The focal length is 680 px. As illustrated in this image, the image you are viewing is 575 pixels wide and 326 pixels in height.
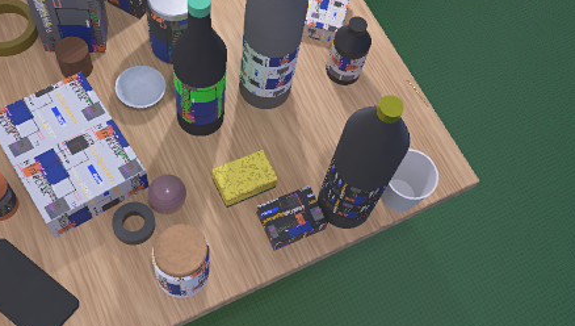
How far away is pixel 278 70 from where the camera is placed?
40.62 inches

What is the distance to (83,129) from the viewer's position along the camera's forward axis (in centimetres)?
101.6

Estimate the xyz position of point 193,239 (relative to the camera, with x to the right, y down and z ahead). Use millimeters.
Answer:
(-124, 101, 912)

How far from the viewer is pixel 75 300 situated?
3.174ft

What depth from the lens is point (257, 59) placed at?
3.318 feet

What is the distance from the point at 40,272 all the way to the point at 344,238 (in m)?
0.443

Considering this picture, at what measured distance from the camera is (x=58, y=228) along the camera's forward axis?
986mm

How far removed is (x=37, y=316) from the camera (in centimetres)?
95.4

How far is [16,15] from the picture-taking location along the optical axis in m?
1.163

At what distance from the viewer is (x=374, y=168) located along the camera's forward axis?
2.817 feet

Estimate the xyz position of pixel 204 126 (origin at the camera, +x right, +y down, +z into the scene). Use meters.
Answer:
(-0.131, -0.057, 1.075)

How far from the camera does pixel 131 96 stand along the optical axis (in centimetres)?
111.6

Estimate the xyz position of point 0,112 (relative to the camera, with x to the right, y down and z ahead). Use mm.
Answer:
(-418, -75, 1014)
